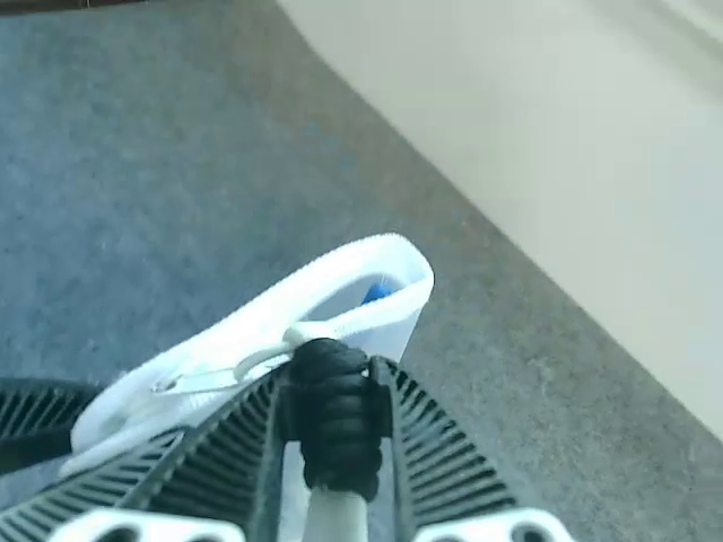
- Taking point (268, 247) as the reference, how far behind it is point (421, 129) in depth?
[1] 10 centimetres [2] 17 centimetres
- 2
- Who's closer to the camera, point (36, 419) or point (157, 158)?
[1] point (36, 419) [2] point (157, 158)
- 1
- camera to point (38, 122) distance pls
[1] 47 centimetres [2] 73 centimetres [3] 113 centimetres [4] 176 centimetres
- 1
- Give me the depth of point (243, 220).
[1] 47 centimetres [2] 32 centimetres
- 1
